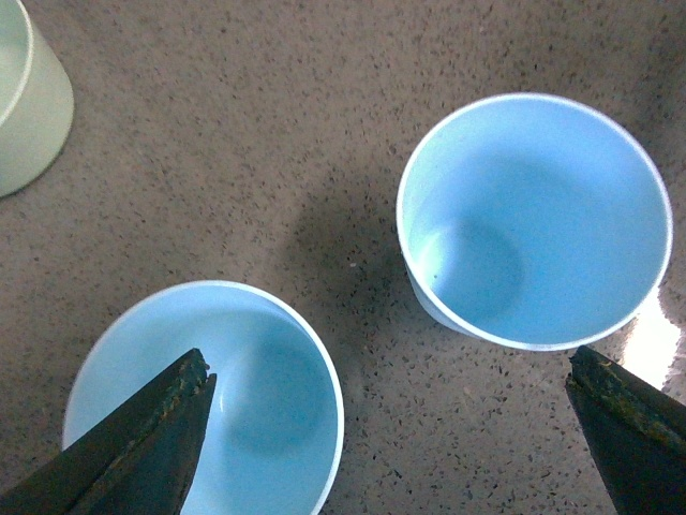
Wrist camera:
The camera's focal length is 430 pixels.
Estimate how far from the lens the blue cups at (x=537, y=220) is. [cm] A rough figure will do. Return JSON.
Answer: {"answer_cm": 18}
Quick sanity check: the green bowl at (x=27, y=96) more than 8 cm out from the camera? Return JSON.
Answer: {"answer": true}
Say the depth of the grey speckled table at (x=268, y=161). [cm] A rough figure will do. Return JSON.
Answer: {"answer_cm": 23}
Measured from the camera, is the spot at pixel (x=86, y=436) farther than the spot at pixel (x=99, y=238)? Return JSON.
Answer: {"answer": false}
Which of these is closer to the viewer: the spot at pixel (x=450, y=299) or the spot at pixel (x=568, y=32)? Return JSON.
Answer: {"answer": "spot at pixel (x=450, y=299)"}
When you look at this picture and think about how far things are from the camera, which would you say is nearer, the spot at pixel (x=488, y=232) or the spot at pixel (x=64, y=483)? Return JSON.
Answer: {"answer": "spot at pixel (x=64, y=483)"}
how far the grey speckled table at (x=268, y=161) from the blue cups at (x=537, y=220)
[cm] A rough figure will do. Return JSON.
Answer: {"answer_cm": 14}
